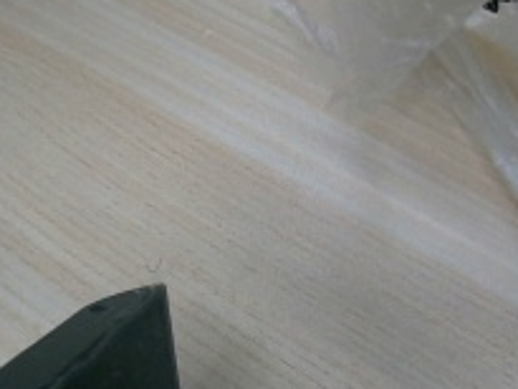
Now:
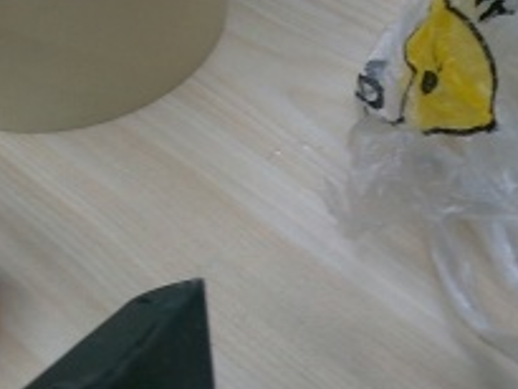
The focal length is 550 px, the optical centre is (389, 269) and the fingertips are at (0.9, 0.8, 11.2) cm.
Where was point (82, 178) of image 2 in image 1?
out of view
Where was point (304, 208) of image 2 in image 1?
[254, 103]
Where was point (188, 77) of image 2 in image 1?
out of view
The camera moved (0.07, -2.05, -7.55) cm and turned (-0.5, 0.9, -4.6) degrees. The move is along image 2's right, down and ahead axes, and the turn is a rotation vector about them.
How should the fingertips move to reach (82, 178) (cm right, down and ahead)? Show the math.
Match in image 1: out of view, so can't triangulate
Depth by eye ≈ 20.5 cm
Right of the camera = (x − centre x) × depth ÷ focal length = (82 − 389) × 20.5 ÷ 550 = -11.4 cm
Down from the camera = (y − centre y) × depth ÷ focal length = (178 − 269) × 20.5 ÷ 550 = -3.4 cm
Offset = (right, down, depth) − fingertips = (-11.4, -3.4, 20.5) − (0.9, 0.8, 11.2) = (-12.3, -4.2, 9.3) cm
Between the fingers? no
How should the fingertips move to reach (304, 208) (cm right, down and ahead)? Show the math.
Match in image 1: (254, 103)
Lens distortion: small
Without the rotation = (254, 103) rotated by (0.5, -0.9, 4.6) degrees = (258, 86)
Disparity in y = 86 − 208 = -122 px
Pixels from centre = 86 − 269 = -183 px
Depth = (focal length × move down − pixels from centre × move ahead) ÷ disparity = (550 × (-2.05) − (-183) × (-7.55)) ÷ (-122) = (-1127.5 − 1381.65) ÷ (-122) = -2509.15 ÷ (-122) = 20.6 cm
Right of the camera = (x − centre x) × depth ÷ focal length = (304 − 389) × 20.6 ÷ 550 = -3.2 cm
Down from the camera = (y − centre y) × depth ÷ focal length = (208 − 269) × 20.6 ÷ 550 = -2.3 cm
Offset = (right, down, depth) − fingertips = (-3.2, -2.3, 20.6) − (0.9, 0.8, 11.2) = (-4.1, -3.1, 9.4) cm
Between the fingers? no
